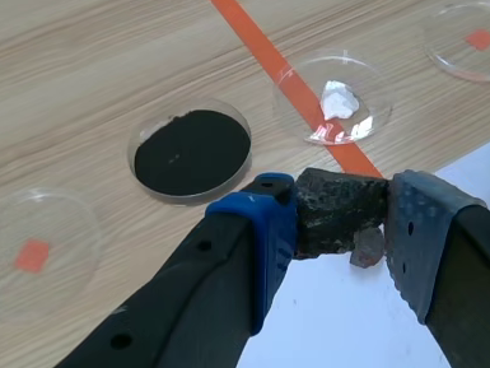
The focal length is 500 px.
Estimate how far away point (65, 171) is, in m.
0.36
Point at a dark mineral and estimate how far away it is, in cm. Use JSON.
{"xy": [332, 213], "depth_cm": 14.5}
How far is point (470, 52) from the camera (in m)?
0.41
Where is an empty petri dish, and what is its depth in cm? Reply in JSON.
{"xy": [28, 251], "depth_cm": 33.0}
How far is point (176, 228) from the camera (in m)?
0.34
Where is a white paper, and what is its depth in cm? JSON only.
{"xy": [393, 366], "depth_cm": 28.4}
